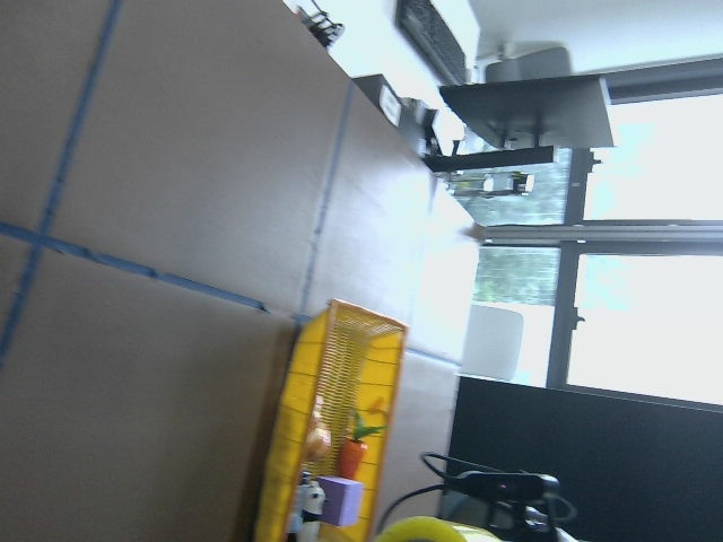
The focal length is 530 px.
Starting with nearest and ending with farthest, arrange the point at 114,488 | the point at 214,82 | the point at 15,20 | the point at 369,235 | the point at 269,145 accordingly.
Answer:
the point at 15,20 → the point at 114,488 → the point at 214,82 → the point at 269,145 → the point at 369,235

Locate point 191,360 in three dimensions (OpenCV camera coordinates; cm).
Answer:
(-17.3, 8.8, 53.4)

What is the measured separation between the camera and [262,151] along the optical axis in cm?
60.4

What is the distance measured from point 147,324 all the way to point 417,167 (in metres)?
0.529

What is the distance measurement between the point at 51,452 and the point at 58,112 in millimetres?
278

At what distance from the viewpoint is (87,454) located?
452 millimetres

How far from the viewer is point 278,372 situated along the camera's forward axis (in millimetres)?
632

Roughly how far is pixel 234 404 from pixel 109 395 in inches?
5.72

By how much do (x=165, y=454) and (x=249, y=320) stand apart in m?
0.161

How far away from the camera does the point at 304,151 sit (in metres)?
0.658

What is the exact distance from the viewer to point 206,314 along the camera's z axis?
21.52 inches

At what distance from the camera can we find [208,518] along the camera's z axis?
21.86 inches

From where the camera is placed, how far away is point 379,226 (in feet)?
2.593

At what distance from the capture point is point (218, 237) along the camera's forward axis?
558 millimetres

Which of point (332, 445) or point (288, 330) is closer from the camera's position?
point (288, 330)

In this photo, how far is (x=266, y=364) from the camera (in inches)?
24.19

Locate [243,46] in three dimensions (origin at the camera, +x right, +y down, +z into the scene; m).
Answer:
(-0.131, -0.250, 0.578)

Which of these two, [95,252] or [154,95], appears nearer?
[95,252]

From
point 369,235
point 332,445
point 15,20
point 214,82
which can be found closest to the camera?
point 15,20

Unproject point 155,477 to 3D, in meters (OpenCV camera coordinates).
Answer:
(-0.199, 0.195, 0.504)

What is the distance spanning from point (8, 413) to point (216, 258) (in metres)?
0.230

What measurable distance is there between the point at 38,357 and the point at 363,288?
43.2 cm

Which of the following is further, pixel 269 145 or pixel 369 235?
pixel 369 235
